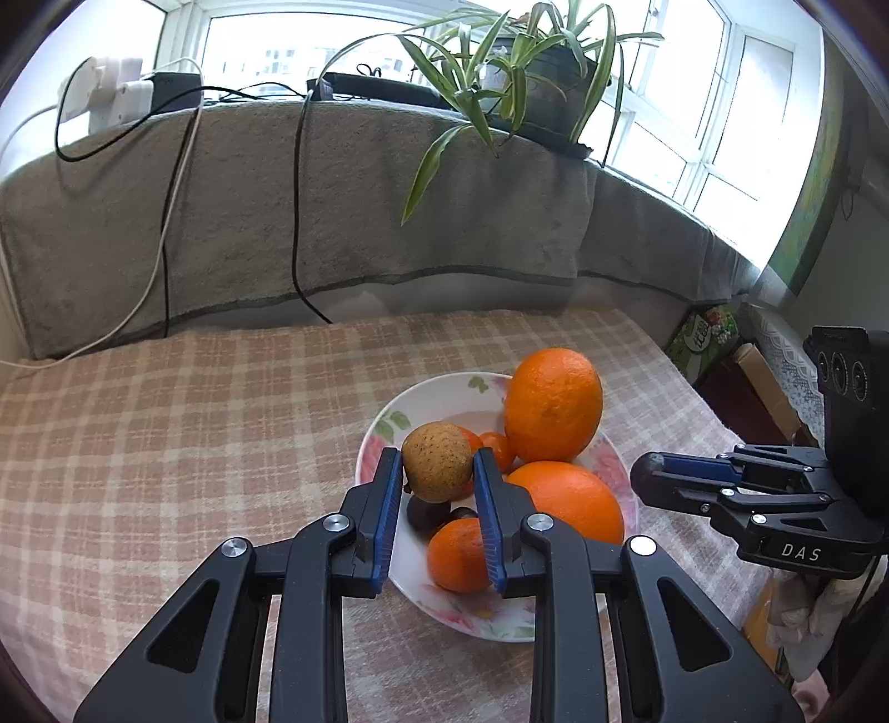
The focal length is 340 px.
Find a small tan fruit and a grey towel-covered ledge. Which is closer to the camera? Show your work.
Small tan fruit: pixel (436, 455), depth ≈ 11.5 cm
Grey towel-covered ledge: pixel (529, 214), depth ≈ 31.6 cm
Compare the depths: 11.5 < 31.6
Answer: small tan fruit
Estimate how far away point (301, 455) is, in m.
0.203
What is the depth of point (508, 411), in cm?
19.4
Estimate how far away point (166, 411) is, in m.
0.191
